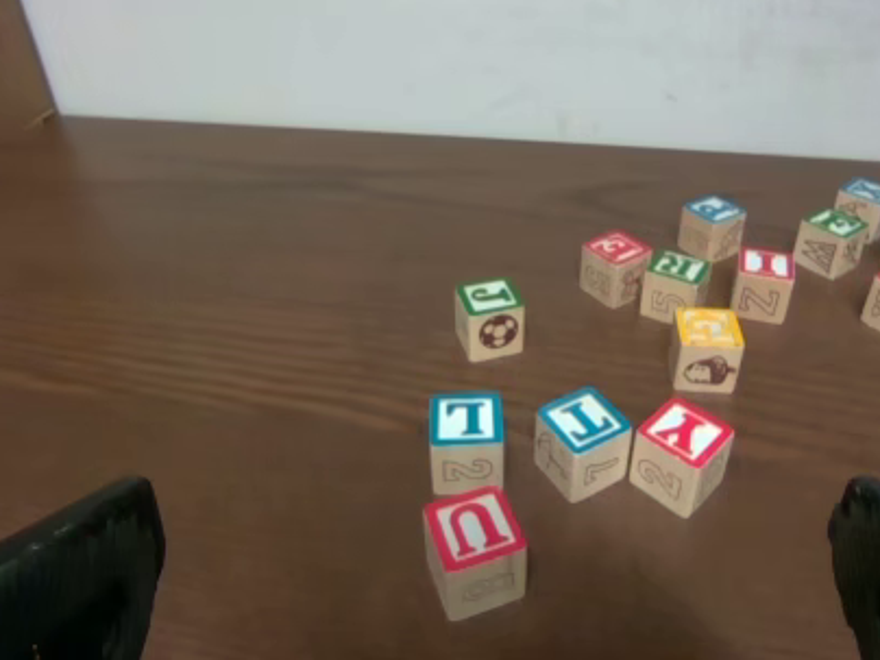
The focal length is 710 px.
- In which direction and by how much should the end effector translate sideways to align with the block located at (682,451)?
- 3.0 in right.
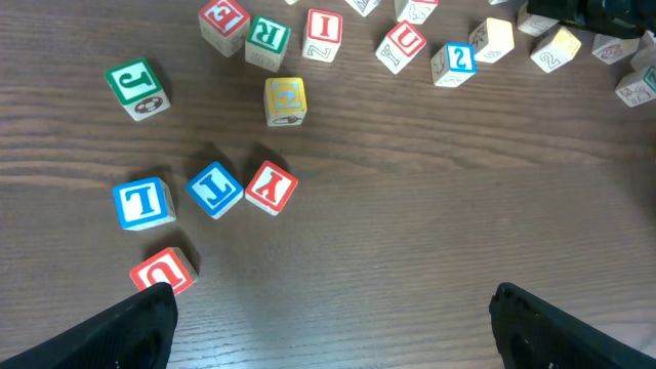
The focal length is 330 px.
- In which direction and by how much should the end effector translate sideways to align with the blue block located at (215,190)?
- 3.2 in left.
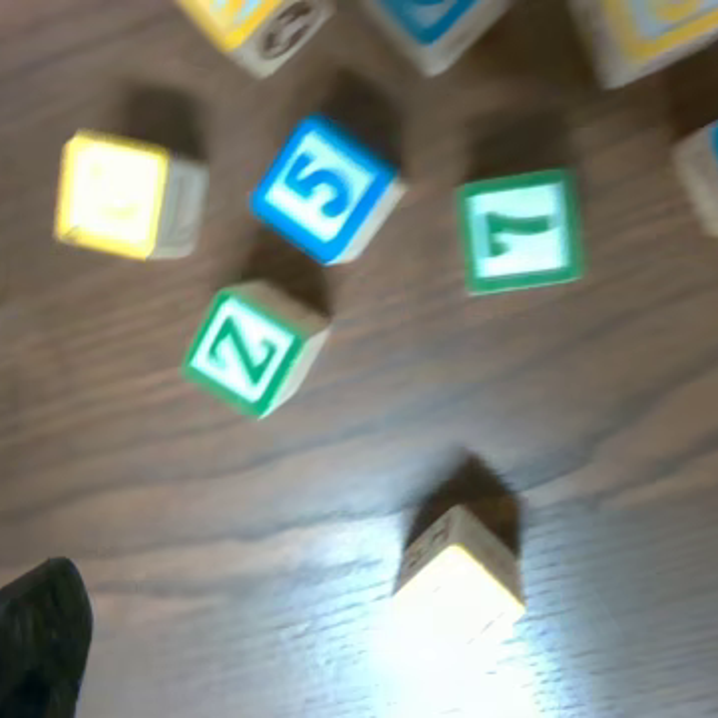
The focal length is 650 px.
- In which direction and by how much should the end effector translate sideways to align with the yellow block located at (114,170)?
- 3.2 in left.
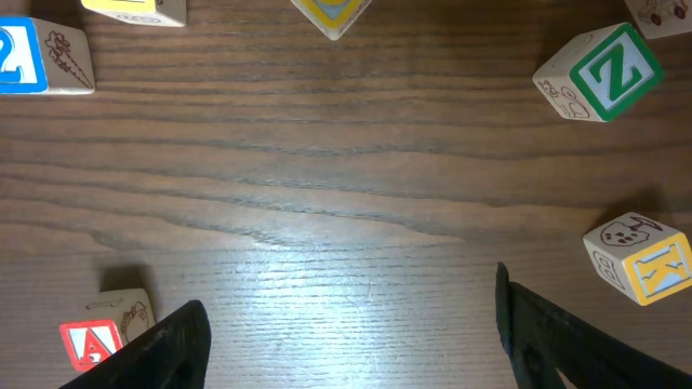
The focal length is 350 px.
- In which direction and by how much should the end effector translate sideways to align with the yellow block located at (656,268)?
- 6.0 in right.
